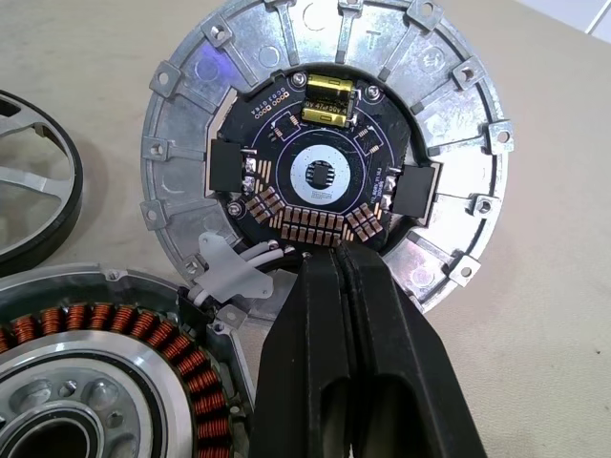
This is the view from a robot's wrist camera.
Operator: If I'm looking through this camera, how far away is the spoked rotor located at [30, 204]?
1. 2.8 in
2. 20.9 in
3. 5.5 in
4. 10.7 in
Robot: 3.
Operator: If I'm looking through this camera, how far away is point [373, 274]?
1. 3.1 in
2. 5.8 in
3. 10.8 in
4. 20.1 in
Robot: 1.
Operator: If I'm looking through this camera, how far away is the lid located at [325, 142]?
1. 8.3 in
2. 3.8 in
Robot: 2.
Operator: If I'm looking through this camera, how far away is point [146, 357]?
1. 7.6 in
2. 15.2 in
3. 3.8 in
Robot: 3.
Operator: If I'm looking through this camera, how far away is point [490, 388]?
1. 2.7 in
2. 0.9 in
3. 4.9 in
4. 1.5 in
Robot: 3.
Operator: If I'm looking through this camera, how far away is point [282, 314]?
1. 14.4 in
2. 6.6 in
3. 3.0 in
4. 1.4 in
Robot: 3.
